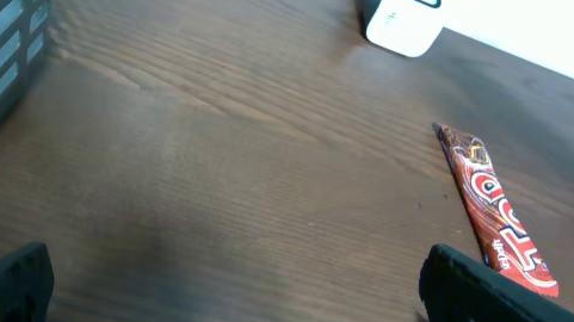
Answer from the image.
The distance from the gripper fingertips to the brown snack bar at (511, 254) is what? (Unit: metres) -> About 0.324 m
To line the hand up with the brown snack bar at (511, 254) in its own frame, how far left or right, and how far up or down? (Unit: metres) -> 0.228 m right, 0.158 m down
